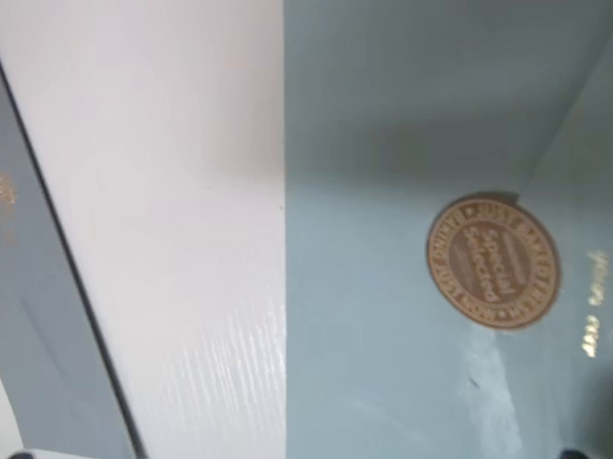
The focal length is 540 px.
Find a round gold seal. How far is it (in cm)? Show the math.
Position in the image: (493, 259)
Edge pixels: (467, 316), (520, 209)
Apparent size = sqrt((520 - 467)**2 + (316 - 209)**2) = 119 px
True size ~ 2.5 cm
Distance = focal length * true size / apparent size = 540 * 2.5 / 119 = 11.3 cm
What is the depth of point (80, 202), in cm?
19.8
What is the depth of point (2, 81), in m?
0.21
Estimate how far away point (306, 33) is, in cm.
12.5
